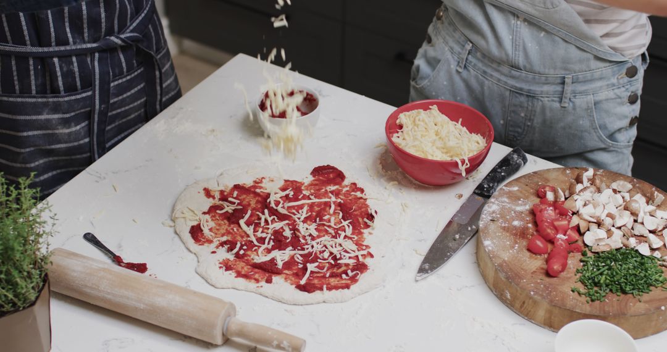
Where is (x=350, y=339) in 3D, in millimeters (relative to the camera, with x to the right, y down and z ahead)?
(29, 275, 1058)

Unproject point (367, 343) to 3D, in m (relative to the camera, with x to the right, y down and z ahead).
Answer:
(0.06, 0.28, 1.05)

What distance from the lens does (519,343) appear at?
3.48 feet

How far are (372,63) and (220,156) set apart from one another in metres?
1.49

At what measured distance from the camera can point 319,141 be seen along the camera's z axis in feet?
4.94

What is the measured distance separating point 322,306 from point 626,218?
1.96 feet

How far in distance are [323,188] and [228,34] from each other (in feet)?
6.72

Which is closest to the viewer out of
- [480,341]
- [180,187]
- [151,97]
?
[480,341]

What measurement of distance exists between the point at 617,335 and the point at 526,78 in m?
0.71

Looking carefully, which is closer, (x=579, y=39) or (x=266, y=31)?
(x=579, y=39)

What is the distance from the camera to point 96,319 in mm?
1084

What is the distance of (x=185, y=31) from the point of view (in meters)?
3.34

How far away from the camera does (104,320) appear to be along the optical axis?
3.56ft

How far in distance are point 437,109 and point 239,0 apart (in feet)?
6.16

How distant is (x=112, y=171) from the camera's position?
4.55 ft

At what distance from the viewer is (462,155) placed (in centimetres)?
131

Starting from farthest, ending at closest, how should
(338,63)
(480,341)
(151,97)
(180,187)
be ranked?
1. (338,63)
2. (151,97)
3. (180,187)
4. (480,341)

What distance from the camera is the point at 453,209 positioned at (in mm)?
1321

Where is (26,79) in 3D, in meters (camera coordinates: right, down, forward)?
(-0.69, -0.22, 1.42)

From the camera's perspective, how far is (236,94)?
5.40 ft

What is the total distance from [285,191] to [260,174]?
3.6 inches

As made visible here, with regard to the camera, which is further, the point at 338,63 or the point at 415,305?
the point at 338,63

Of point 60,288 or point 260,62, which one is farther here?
point 260,62
